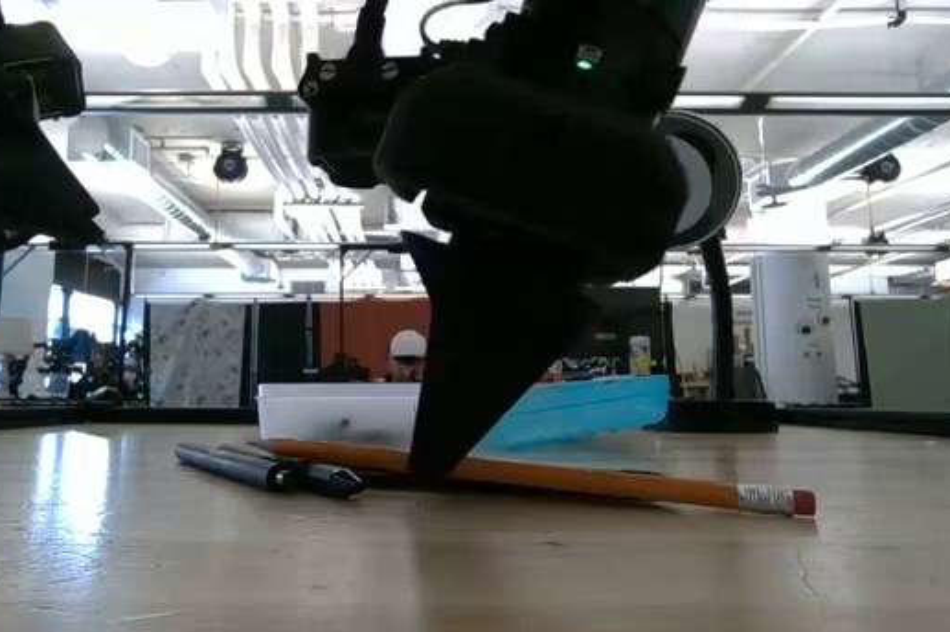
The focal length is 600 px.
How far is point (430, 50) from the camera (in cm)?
18.0
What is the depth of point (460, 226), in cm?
16.0
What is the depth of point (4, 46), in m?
0.342
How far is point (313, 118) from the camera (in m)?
0.194
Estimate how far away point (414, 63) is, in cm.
17.6
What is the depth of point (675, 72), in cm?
17.5
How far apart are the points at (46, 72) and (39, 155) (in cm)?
8.1
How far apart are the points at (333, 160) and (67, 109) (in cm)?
28.1
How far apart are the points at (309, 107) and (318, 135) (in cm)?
1.0
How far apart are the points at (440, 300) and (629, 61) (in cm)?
9.0
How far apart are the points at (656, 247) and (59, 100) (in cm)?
40.4
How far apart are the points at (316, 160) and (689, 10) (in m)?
0.126
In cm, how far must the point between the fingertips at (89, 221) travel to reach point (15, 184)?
3.7
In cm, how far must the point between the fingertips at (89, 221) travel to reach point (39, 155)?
4.0
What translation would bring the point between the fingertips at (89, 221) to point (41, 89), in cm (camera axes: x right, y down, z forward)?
-4.9, -8.8, 3.6
